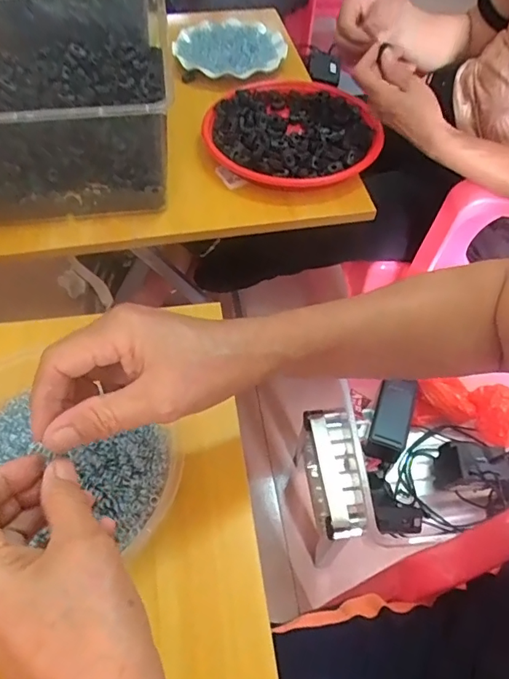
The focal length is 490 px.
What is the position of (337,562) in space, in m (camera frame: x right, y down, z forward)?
(0.141, 0.376, 0.827)

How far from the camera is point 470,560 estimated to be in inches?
15.80

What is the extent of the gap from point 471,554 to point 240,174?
19.17 inches

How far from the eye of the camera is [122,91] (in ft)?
2.08

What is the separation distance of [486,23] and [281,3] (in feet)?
2.83

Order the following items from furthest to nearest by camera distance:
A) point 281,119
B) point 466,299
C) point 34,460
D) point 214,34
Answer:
point 214,34 > point 281,119 > point 466,299 > point 34,460

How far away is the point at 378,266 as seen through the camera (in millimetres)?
800

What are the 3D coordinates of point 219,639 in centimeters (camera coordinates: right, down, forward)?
(-2.3, 19.6, 31.9)

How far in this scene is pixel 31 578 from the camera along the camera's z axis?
8.01 inches

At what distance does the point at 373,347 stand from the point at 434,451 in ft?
1.51

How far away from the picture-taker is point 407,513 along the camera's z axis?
2.112ft

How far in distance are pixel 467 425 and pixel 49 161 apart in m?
0.69

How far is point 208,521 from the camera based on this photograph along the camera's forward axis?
0.35m

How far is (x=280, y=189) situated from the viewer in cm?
62.1

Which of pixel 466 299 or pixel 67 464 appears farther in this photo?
pixel 466 299

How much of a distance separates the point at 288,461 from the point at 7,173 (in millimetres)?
665

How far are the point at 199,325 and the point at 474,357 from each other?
205 millimetres

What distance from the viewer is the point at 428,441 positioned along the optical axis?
748 millimetres

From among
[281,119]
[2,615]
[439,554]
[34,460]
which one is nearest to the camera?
[2,615]

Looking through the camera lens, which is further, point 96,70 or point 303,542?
point 303,542

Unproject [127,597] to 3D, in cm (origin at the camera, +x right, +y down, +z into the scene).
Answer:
(-5.6, 11.3, 21.4)

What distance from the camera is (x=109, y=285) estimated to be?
1.05 meters

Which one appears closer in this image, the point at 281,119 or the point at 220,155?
the point at 220,155
